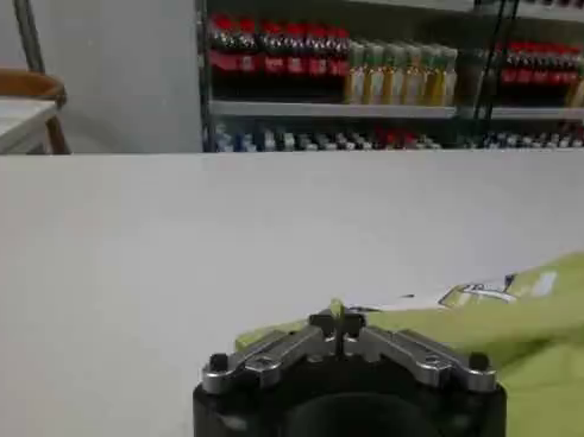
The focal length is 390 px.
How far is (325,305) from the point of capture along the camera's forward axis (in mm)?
289

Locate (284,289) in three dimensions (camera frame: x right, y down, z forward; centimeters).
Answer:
(-0.5, 5.5, 30.6)

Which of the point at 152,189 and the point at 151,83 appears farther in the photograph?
the point at 151,83

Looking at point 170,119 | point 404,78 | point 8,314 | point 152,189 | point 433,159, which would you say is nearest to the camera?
point 8,314

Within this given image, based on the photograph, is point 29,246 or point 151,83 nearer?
point 29,246

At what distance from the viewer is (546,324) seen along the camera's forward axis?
0.846 feet

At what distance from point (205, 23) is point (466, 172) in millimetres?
834

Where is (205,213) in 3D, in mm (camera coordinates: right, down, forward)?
(-91, -5, 420)

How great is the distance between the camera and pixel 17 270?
12.49 inches

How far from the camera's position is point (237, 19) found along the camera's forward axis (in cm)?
131.0

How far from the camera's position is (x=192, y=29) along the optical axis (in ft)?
5.383

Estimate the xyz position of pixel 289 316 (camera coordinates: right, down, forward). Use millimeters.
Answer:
(-1, 70, 278)

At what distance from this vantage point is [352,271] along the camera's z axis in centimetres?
33.1

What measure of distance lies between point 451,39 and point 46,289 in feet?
5.163

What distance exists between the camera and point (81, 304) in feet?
0.930

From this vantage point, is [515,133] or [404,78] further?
[515,133]

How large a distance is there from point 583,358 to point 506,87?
1515 millimetres

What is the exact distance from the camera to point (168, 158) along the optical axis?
56.5cm

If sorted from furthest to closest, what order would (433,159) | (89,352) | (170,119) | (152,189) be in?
(170,119)
(433,159)
(152,189)
(89,352)

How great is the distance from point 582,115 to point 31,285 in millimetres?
1952

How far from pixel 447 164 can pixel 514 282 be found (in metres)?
0.335

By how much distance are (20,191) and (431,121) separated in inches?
58.80

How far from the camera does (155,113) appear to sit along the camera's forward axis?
5.806 ft
